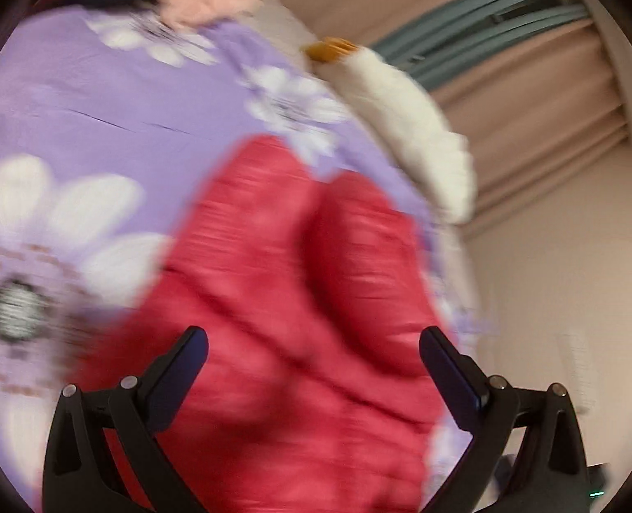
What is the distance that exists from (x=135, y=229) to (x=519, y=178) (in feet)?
5.383

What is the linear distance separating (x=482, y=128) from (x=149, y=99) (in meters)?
1.356

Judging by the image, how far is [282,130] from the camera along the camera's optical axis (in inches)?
14.04

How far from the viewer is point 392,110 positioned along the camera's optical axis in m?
0.463

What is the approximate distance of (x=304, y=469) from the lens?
122mm

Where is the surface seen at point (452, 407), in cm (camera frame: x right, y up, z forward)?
(4.8, -5.4, 6.8)

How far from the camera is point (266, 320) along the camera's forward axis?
16.6cm

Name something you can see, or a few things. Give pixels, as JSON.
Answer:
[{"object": "red jacket", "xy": [299, 296]}]

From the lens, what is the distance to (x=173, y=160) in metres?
0.195

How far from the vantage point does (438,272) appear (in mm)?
572

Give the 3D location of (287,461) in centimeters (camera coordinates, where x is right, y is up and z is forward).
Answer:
(-1.8, -13.0, 12.0)

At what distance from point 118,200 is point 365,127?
0.511 metres

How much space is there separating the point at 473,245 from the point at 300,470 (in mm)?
1616

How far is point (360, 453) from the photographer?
0.167m

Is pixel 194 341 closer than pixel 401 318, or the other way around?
pixel 194 341

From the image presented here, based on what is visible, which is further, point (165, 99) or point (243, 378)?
point (165, 99)

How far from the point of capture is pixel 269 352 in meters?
0.158

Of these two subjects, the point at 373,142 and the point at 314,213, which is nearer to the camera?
the point at 314,213
